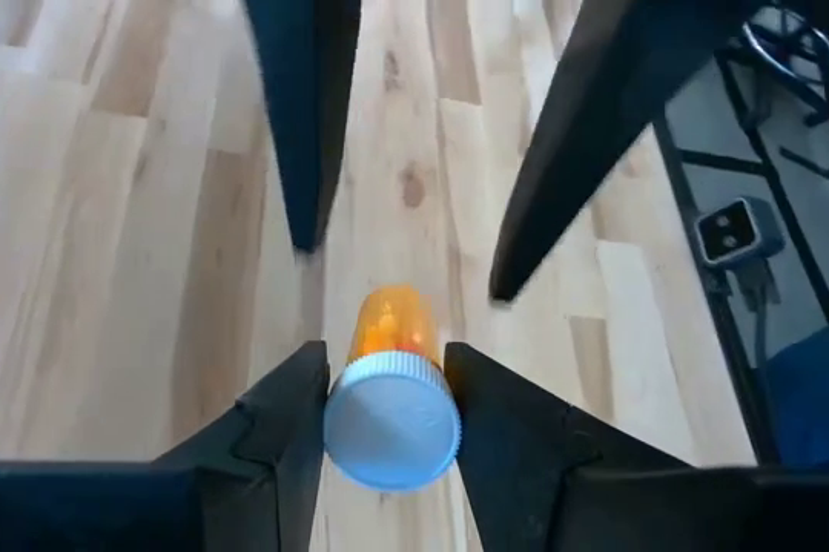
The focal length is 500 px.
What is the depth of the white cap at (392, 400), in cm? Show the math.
Actual size ≈ 2.5 cm
Edges: (392, 351), (392, 489)
Size in pixels = 489 − 351 = 138 px
Depth = focal length × actual size / size in pixels = 500 × 2.5 / 138 = 9.1 cm
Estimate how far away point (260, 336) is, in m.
0.308
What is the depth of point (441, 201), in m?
0.385
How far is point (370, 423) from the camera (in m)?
0.087
